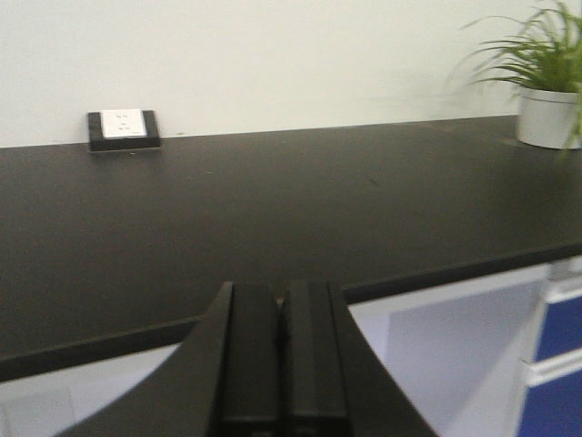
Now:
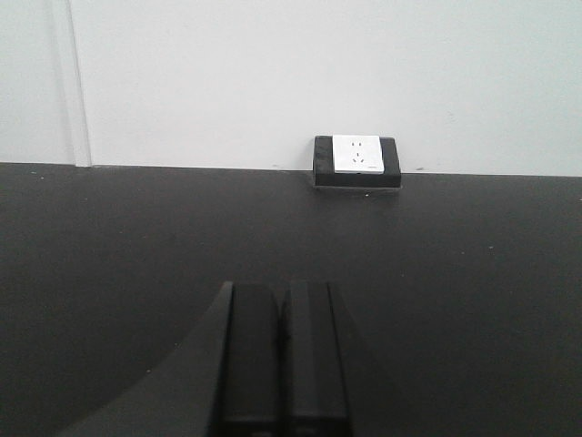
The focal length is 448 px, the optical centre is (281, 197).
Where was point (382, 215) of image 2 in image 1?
[140, 163]
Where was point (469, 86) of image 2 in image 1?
[202, 68]
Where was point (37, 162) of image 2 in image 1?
out of view
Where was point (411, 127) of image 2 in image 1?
[165, 100]
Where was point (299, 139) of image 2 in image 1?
[73, 117]
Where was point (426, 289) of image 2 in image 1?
[157, 197]
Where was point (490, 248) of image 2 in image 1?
[210, 172]
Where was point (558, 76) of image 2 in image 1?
[262, 58]
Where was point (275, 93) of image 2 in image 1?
[43, 78]
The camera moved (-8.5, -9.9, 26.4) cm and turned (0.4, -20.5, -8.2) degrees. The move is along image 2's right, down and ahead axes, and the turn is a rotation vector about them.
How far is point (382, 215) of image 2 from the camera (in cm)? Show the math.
Same point in image 1: (140, 163)
Lens distortion: small
With the camera's turn undone = (140, 163) rotated by (-0.4, 20.5, 8.2) degrees = (310, 160)
Shift in x = 310 - 382 = -72 px
Pixels from centre = 310 - 281 = 29 px
Depth = (focal length * move right - pixels from centre * move ahead) / shift = (448 * (-8.5) - 29 * 26.4) / (-72) = (-3808 - 765.6) / (-72) = -4573.6 / (-72) = 63.5 cm
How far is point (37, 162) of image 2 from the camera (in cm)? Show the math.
Same point in image 1: out of view, so can't triangulate
Estimated depth: about 82.5 cm
